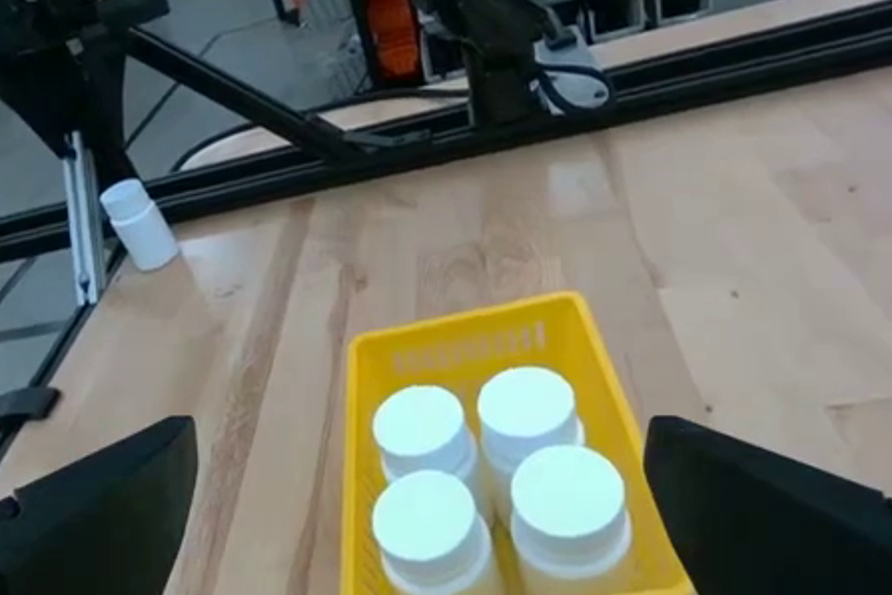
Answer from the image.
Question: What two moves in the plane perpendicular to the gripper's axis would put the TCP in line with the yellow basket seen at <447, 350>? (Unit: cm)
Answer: right: 3.4 cm / down: 6.3 cm

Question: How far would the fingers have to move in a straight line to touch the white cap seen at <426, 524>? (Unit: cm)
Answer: 11.6 cm

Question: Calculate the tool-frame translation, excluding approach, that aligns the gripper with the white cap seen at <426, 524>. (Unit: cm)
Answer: right: 1.3 cm / down: 8.0 cm

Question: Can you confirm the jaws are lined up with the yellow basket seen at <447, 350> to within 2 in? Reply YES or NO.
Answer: NO

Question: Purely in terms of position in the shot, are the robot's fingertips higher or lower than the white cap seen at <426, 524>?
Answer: higher

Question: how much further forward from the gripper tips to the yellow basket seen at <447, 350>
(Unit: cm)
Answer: 19.4 cm

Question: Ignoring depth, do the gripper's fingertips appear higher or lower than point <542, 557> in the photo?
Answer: higher

